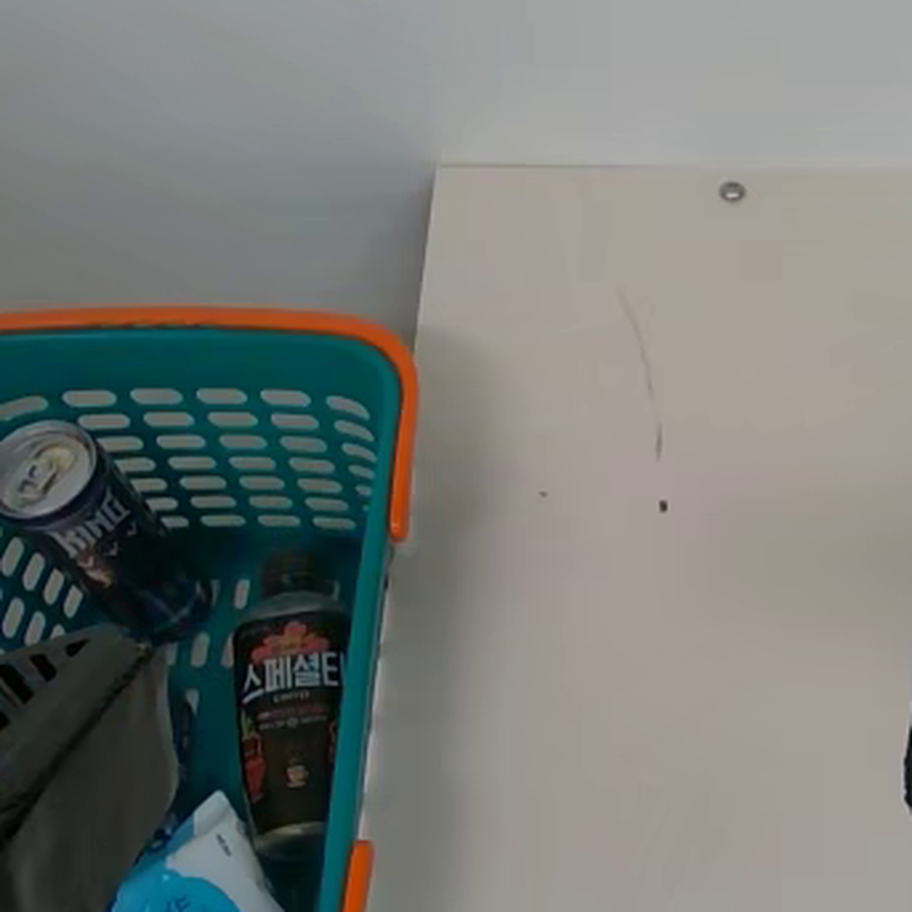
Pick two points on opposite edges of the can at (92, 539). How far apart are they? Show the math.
Real size ≈ 4.7 cm
Opposite edges: (67, 564), (137, 495)
Size in the image = √((137 - 67)² + (564 - 495)²) = 98 px
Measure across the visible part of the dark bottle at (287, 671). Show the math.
Real size ≈ 17.1 cm
Opposite edges: (266, 857), (301, 551)
Size in the image = √((301 - 266)² + (857 - 551)²) = 308 px
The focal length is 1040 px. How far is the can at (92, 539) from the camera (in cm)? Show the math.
Depth = focal length · real size / size in the image = 1040 · 4.7 / 98 = 49.9 cm
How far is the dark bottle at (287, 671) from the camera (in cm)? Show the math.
Depth = focal length · real size / size in the image = 1040 · 17.1 / 308 = 57.7 cm
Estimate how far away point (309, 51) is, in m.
0.527
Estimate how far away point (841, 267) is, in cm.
56.2
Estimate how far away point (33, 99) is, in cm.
55.4
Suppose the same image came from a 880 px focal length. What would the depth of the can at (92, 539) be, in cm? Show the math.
Depth = focal length · real size / size in the image = 880 · 4.7 / 98 = 42.2 cm
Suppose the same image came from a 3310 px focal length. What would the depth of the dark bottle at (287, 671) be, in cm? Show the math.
Depth = focal length · real size / size in the image = 3310 · 17.1 / 308 = 183.8 cm
